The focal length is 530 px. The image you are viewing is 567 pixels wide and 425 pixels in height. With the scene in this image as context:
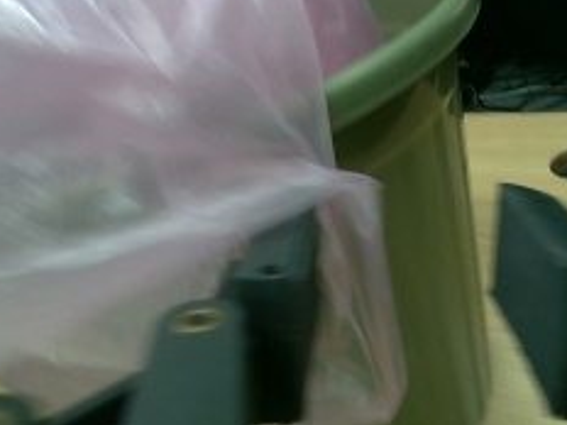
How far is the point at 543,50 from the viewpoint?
175.0 cm

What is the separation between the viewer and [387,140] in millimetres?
152

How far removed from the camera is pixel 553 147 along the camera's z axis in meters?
0.416

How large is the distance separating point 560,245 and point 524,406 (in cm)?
21.6

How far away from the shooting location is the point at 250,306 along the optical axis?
70mm

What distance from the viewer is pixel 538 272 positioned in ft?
0.245

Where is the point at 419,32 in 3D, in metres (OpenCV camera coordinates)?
(0.038, -0.051, 0.144)

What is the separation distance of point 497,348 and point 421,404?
9.5 centimetres

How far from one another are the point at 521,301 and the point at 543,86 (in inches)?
81.70

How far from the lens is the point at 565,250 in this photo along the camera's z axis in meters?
0.070

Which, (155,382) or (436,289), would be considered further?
(436,289)

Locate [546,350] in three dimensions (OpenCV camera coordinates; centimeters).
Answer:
(3.8, 2.0, 7.3)

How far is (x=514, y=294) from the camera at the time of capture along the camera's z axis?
0.085 meters

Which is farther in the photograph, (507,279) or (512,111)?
(512,111)

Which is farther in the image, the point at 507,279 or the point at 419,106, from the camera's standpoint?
the point at 419,106

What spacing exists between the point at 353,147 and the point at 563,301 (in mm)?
87

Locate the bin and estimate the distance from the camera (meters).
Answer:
[419,28], 0.145 meters

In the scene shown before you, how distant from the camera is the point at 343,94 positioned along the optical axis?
13.5 cm
